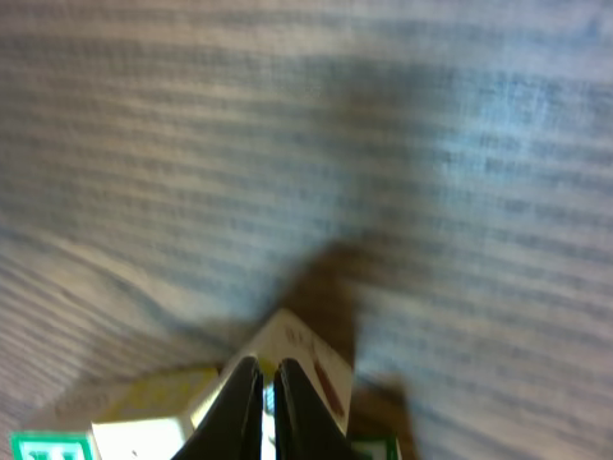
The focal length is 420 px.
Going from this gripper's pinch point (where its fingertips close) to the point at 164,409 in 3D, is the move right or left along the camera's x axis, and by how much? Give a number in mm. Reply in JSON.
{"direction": "left", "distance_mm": 30}

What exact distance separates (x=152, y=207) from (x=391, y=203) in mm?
74

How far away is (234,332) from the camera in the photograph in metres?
0.13

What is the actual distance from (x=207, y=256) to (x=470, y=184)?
7.8 cm

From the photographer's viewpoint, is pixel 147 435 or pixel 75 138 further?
pixel 75 138

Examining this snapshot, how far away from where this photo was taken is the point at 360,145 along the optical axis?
0.379 ft

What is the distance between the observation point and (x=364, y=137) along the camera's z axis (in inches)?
4.53

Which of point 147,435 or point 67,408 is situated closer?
point 147,435

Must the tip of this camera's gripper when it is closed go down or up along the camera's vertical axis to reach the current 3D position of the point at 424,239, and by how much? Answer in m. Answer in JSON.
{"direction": "up", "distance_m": 0.032}

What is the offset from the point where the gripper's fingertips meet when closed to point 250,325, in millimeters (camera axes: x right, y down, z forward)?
(-8, -4, 36)

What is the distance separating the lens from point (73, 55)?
0.12 meters

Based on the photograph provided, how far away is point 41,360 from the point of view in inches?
5.80

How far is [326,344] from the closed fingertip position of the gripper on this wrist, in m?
0.04

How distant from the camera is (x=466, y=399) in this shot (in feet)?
0.40

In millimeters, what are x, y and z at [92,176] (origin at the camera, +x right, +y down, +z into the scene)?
(-71, -18, 131)

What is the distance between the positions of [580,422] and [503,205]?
0.206ft

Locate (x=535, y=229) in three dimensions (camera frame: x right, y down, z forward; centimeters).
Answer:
(5.8, 0.0, 11.2)

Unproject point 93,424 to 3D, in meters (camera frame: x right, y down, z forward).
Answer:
(-0.060, 0.055, 0.111)

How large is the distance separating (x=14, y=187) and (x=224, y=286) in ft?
0.28

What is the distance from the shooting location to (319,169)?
11.8cm

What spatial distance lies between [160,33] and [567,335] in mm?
141

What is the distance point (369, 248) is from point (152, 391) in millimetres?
82

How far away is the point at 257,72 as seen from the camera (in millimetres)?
117

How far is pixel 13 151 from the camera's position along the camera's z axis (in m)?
0.13
